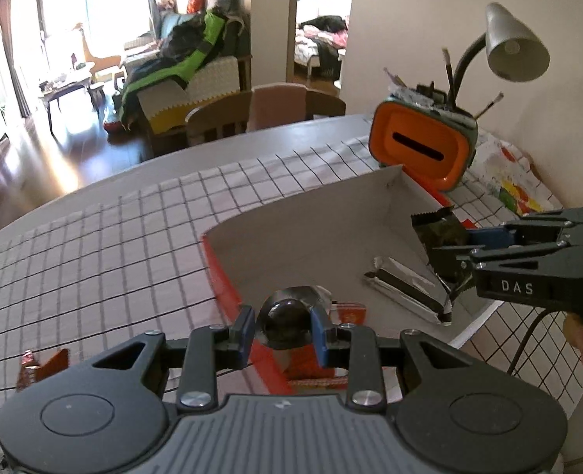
Operator: camera distance: the checked tablecloth at (x=109, y=232) less than the silver packet at (x=405, y=289)? Answer in JSON.
Robot: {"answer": false}
Operator: Is the camera closer to the point at (x=66, y=130) than to the cardboard box at (x=324, y=225)? Answer in JSON.
Robot: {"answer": false}
Operator: Depth-wise, the point at (x=236, y=158) or the point at (x=99, y=140): which comes first? Answer in JSON.
Robot: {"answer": "point at (x=236, y=158)"}
Operator: Depth comparison between the point at (x=117, y=105) and the point at (x=502, y=75): which is farther? Answer in JSON.
Robot: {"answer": "point at (x=117, y=105)"}
Operator: How far away from the viewer does the point at (x=183, y=394) sit? Measure in centimeters. No need to be exact. Answer in JSON.
Robot: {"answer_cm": 6}
Operator: What's the z-distance of the point at (x=242, y=202) from the camera? Measure in centimeters. No need to be exact. Answer in JSON.
Robot: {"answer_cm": 46}
